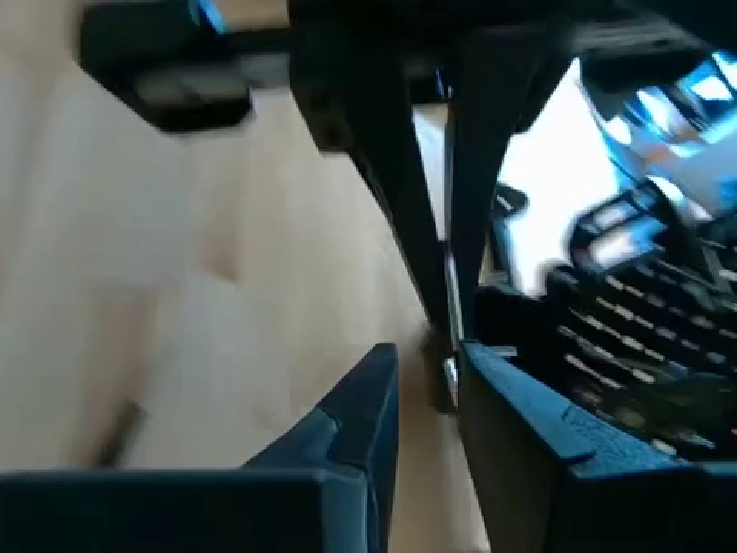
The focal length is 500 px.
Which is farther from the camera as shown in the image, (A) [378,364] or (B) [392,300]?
(B) [392,300]

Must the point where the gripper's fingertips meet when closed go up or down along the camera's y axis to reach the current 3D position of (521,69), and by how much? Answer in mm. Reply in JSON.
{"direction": "up", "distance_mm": 71}

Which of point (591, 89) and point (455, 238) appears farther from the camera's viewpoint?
point (591, 89)

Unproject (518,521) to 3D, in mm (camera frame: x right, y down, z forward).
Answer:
(22, 36, 72)

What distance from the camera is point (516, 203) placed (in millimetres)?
640

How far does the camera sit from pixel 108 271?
11.90 inches

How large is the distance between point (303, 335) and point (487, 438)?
301 mm

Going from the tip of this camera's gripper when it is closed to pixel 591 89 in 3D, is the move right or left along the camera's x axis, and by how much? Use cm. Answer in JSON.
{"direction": "right", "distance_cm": 6.4}

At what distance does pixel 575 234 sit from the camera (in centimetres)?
35.2

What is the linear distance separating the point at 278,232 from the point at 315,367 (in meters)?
0.11

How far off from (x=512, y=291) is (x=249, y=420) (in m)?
0.23

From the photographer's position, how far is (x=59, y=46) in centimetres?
33.7

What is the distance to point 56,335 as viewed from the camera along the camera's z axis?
271 millimetres

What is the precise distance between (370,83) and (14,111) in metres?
0.28

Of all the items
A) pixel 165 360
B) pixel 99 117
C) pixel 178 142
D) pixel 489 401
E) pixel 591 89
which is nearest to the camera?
pixel 489 401

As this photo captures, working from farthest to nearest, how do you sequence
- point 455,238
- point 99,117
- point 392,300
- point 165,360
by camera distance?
point 392,300 > point 99,117 > point 165,360 > point 455,238

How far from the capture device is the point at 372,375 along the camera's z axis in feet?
0.28

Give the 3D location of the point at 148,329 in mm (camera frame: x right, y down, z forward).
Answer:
(-133, 32, 304)

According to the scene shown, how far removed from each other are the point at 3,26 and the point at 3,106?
60mm

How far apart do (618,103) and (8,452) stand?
11.97 inches

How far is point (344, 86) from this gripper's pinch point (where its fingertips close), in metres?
0.07

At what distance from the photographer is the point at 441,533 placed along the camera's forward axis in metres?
0.39

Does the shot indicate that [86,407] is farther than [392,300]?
No

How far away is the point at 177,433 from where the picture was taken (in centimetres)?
29.2

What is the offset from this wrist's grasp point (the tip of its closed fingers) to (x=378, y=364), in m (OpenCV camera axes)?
(-0.012, -0.003, -0.018)

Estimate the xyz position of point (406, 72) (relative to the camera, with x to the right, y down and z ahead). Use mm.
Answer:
(10, -55, 134)

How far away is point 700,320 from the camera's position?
0.33 meters
